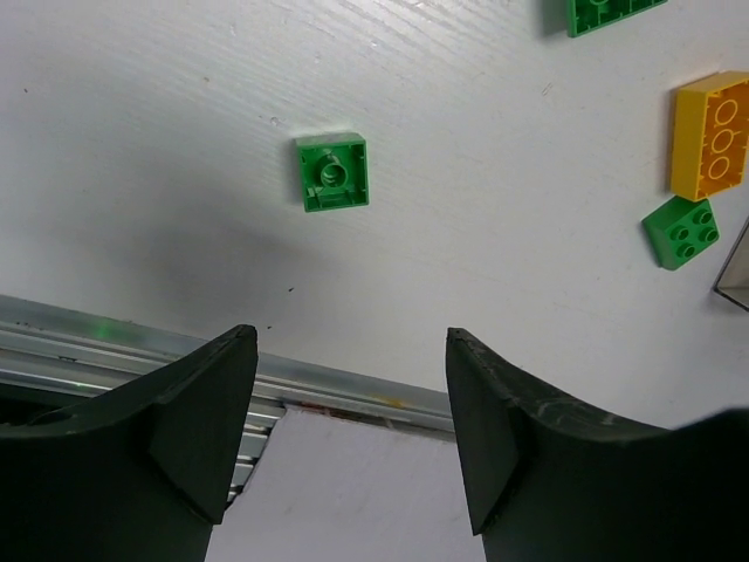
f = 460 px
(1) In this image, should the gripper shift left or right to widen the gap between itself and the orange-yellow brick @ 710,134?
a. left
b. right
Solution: a.
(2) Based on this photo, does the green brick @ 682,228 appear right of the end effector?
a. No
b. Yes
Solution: b.
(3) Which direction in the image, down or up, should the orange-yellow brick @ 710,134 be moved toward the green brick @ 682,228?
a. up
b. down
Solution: b.
